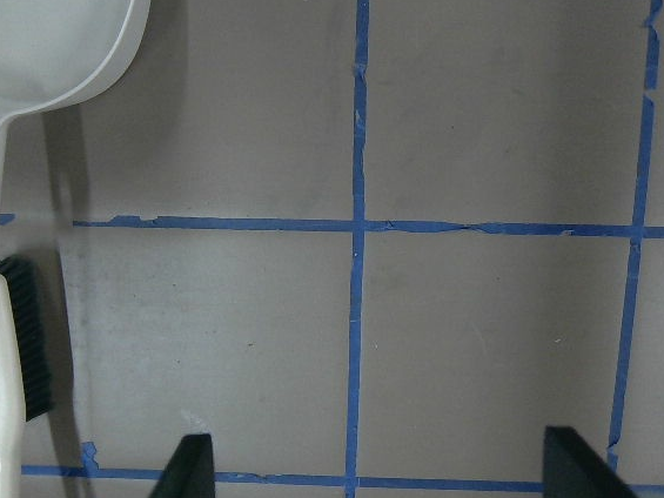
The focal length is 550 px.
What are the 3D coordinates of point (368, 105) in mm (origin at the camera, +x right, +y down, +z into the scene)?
(30, -119, 452)

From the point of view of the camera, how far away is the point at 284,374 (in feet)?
1.614

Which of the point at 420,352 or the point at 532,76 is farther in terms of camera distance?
the point at 420,352

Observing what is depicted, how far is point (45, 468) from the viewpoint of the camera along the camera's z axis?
0.515 meters

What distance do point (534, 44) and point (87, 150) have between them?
38.2cm

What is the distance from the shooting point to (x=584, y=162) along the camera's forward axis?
454 mm

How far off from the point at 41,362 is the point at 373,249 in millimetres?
316

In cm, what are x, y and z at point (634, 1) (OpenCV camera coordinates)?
(24.1, -19.8, 43.2)

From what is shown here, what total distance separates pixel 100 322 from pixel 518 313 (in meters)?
0.370

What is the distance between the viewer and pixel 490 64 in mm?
444

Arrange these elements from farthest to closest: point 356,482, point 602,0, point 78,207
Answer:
point 356,482
point 78,207
point 602,0

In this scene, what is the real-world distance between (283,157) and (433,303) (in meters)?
0.180

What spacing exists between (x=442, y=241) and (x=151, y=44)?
294 millimetres

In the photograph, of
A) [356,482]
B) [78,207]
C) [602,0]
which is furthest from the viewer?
[356,482]

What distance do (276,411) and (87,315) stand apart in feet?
0.623

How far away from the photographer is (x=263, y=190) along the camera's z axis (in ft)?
1.530

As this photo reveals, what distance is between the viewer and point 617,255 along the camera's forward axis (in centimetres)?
46.5

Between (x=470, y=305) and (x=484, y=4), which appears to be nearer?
(x=484, y=4)

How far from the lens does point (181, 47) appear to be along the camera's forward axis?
1.478ft

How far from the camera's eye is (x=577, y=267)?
18.43 inches

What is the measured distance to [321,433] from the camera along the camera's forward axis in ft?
1.641

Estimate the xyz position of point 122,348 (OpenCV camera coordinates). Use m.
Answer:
(-0.188, 0.089, 0.492)

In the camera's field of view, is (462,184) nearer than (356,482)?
Yes
